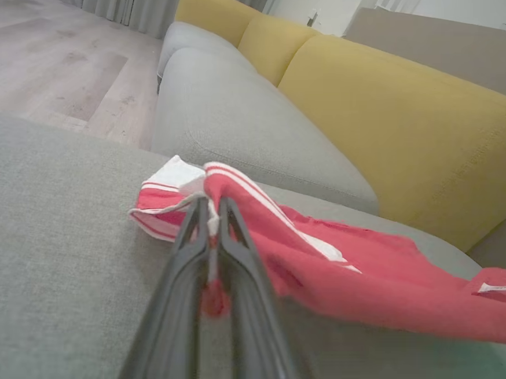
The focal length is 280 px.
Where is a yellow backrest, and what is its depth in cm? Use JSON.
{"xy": [450, 148], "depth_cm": 65.9}
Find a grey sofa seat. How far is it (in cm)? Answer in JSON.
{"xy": [228, 122], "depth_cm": 66.7}
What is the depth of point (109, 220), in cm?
24.9
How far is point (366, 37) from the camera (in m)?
1.50
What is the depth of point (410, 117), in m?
0.77
